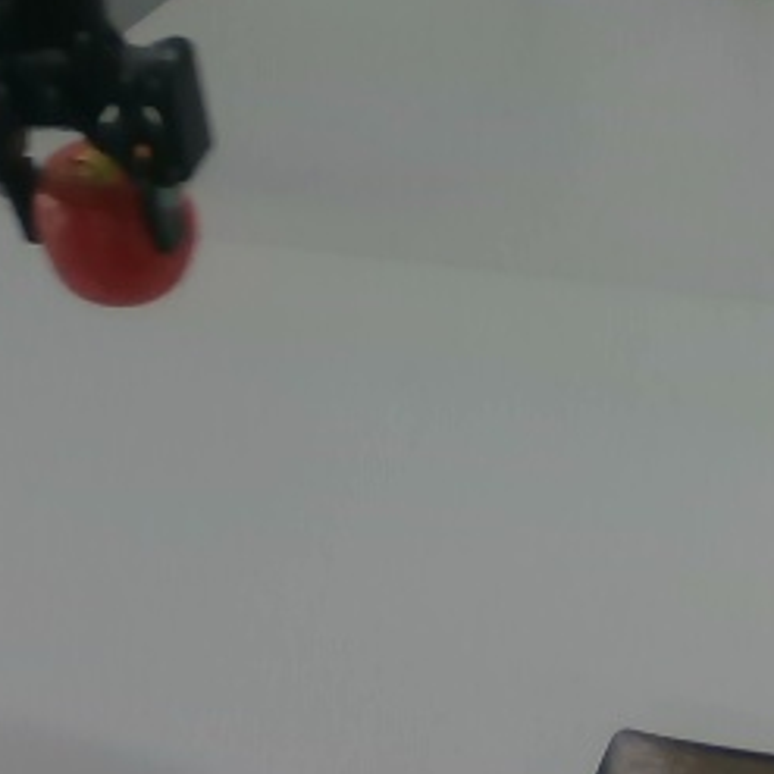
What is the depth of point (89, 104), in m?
0.83
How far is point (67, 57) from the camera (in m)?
0.81
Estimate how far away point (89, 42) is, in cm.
80.7
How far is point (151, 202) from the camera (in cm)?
85.7
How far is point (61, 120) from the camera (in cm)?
84.1
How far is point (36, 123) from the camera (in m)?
0.85
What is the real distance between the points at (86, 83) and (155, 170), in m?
0.05
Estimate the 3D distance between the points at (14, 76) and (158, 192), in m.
0.08
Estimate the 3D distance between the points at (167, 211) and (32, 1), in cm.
12.5
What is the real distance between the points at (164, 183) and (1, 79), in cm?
8.4
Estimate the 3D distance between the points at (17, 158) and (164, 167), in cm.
8.4
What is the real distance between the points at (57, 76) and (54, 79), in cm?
0.3
